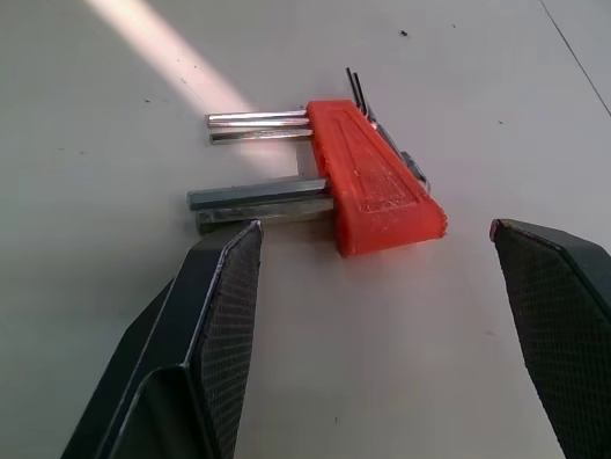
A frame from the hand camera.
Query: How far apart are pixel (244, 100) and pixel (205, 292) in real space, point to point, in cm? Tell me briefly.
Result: Close to 8.3 cm.
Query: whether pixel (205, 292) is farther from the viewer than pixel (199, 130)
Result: nope
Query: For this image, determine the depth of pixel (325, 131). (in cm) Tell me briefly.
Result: Approximately 12.8 cm.
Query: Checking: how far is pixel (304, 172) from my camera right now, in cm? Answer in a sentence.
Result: Its depth is about 12.7 cm.
